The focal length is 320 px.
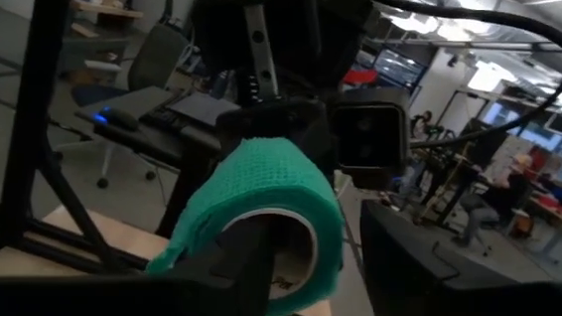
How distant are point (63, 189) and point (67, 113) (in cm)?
251.3

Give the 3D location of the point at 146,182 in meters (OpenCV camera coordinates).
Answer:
(-0.988, 0.179, 2.343)

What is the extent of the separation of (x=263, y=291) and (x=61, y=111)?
3.161 m

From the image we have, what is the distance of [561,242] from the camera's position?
468.6cm

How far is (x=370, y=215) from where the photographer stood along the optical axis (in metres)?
0.091

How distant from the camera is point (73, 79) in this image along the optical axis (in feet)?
8.600

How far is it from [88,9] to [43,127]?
90.95 inches

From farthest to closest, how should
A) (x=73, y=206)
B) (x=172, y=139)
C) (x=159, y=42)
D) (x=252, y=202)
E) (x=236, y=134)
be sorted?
(x=159, y=42) → (x=172, y=139) → (x=73, y=206) → (x=236, y=134) → (x=252, y=202)

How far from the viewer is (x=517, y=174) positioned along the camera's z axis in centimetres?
395.4

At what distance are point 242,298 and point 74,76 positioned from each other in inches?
123.27

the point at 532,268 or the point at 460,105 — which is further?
the point at 460,105

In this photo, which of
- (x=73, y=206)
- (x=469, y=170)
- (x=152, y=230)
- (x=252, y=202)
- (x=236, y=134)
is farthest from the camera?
(x=469, y=170)

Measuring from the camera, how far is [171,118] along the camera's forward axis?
1108 mm

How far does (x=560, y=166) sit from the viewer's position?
4675 millimetres

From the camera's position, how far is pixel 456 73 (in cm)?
502.6

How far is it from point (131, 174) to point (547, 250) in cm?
576.1

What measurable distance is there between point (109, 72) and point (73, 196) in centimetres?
227.4

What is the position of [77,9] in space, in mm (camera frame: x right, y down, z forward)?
(-1449, -1058, 2259)

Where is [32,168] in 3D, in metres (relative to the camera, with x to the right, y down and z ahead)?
(-0.459, 0.019, 0.583)

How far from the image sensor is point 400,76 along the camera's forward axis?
5221 millimetres

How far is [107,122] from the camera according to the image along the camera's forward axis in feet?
3.261

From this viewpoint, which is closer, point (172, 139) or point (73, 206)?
point (73, 206)

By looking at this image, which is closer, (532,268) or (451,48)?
(532,268)
